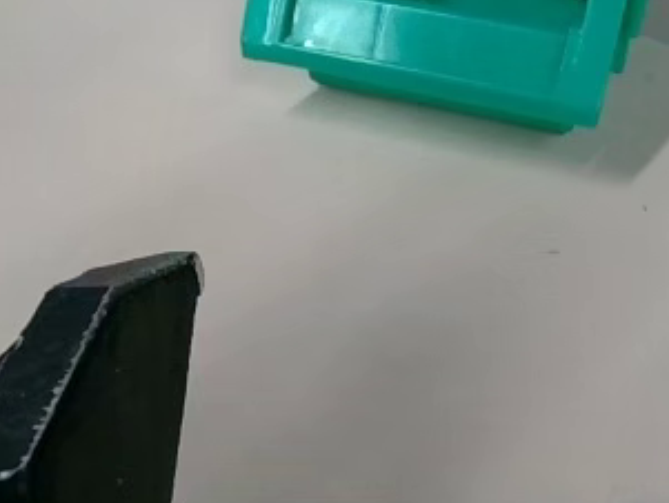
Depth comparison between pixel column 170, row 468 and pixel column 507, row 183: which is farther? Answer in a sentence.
Pixel column 507, row 183 is more distant.
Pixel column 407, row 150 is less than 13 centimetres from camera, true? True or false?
false
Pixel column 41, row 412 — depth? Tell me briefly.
Close to 6.4 centimetres.
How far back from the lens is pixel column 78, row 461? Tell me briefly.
Somewhere near 6.7 centimetres.
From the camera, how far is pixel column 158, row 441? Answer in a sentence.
I'd say 8.4 centimetres.
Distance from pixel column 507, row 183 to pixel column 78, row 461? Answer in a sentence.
I'd say 19.8 centimetres.
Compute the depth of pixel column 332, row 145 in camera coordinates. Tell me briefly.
Somewhere near 27.1 centimetres.
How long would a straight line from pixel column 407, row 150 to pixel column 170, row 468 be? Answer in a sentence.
That's roughly 18.8 centimetres.
